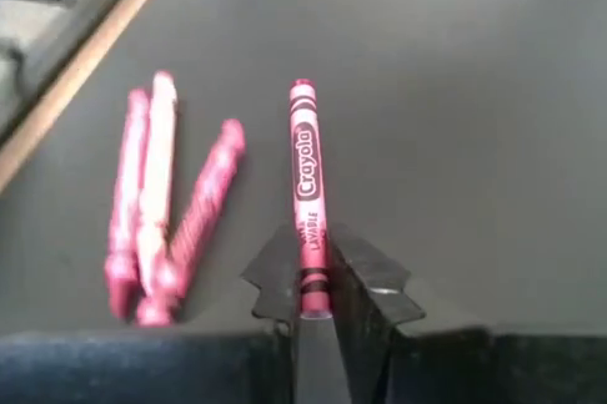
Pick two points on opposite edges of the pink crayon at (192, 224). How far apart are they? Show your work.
True span ≈ 1.1 cm
Endpoints: (181, 219), (211, 232)
Span in pixels = √((211 - 181)² + (232 - 219)²) = 33 px
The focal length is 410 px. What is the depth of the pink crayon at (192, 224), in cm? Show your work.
Distance from the camera = focal length · true span / span in pixels = 410 · 1.1 / 33 = 13.7 cm
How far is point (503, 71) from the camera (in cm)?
19.3
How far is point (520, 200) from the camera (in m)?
0.15
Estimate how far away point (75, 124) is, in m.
0.17
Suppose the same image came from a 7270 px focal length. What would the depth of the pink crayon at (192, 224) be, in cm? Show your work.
Distance from the camera = focal length · true span / span in pixels = 7270 · 1.1 / 33 = 242.3 cm
